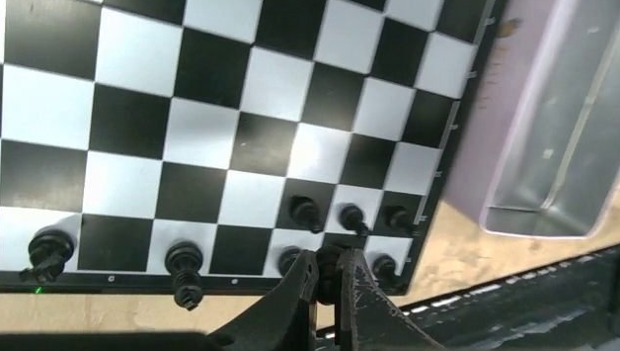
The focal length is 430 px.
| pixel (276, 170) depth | 235mm |
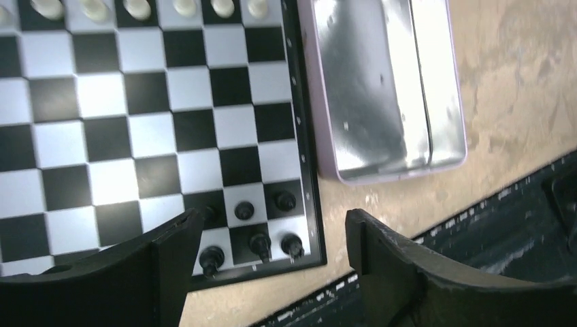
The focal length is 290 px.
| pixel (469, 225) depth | 291mm |
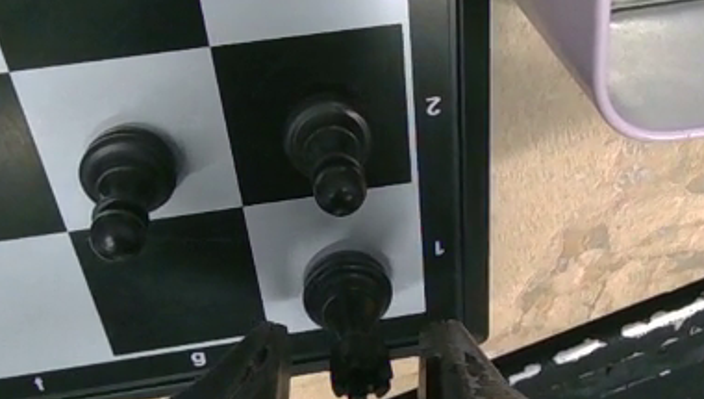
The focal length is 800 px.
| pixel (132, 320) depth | 160mm |
